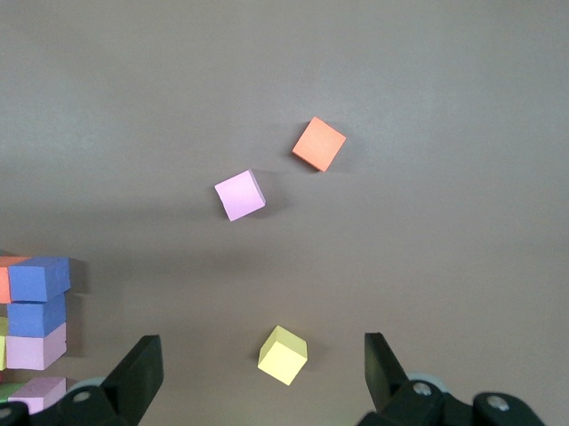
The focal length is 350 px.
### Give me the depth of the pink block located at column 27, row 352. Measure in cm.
56.7

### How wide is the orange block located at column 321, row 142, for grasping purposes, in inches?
2.3

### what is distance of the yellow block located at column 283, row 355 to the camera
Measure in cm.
57.9

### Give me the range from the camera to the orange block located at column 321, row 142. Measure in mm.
519

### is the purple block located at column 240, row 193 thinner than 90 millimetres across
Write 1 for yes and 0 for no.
1

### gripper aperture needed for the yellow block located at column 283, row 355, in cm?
7.5

